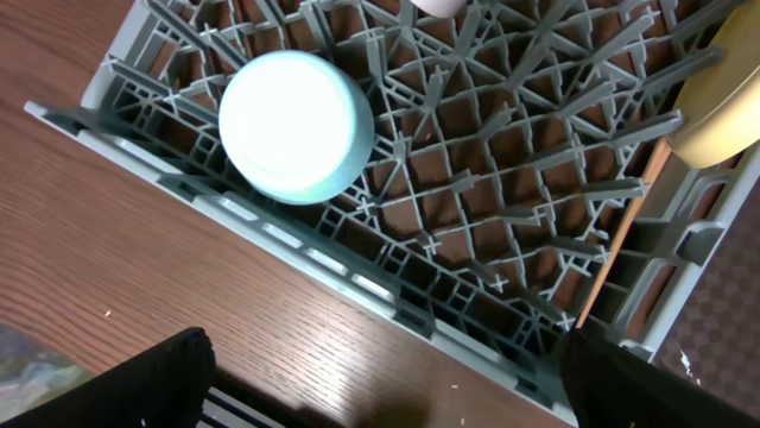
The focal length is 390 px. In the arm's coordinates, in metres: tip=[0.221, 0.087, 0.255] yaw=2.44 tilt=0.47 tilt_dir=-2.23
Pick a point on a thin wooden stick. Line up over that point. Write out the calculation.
Thin wooden stick: at (653, 172)
Spot straight below the gripper: (388, 256)
Error right in the picture ≈ 0.228 m
Error up in the picture ≈ 0.075 m
Picture right, in the arm's axes = (cos(yaw), sin(yaw)) = (cos(2.44), sin(2.44)) = (-0.764, 0.645)
Picture up, in the arm's axes = (-sin(yaw), cos(yaw)) = (-0.645, -0.764)
Move = error right × picture right + error up × picture up = 0.228 × (-0.764, 0.645) + 0.075 × (-0.645, -0.764) = (-0.223, 0.090) m
Target = tip + move = (0.221, 0.087) + (-0.223, 0.090) = (-0.002, 0.177) m
Length of the move = √((-0.223)² + 0.090²) = 0.240 m
Lined up already (within 0.02 m)? 0.240 ≥ 0.02, so no
